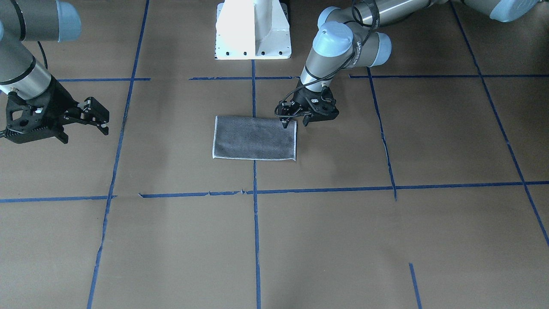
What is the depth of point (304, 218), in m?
0.809
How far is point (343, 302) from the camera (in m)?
0.730
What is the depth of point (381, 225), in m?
0.811
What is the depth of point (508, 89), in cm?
102.9
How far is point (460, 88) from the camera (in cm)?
101.6
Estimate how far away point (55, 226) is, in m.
0.776
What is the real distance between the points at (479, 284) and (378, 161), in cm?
40.0
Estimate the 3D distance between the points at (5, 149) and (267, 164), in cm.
75.3
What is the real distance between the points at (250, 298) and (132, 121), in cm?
62.1
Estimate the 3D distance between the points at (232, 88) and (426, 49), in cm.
72.0
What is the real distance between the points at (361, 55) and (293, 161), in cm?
35.1
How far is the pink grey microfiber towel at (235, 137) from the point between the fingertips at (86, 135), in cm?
37.9
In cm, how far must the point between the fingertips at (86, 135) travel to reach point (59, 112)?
12.0
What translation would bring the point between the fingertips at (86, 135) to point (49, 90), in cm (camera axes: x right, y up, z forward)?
2.6, 7.1, -14.4
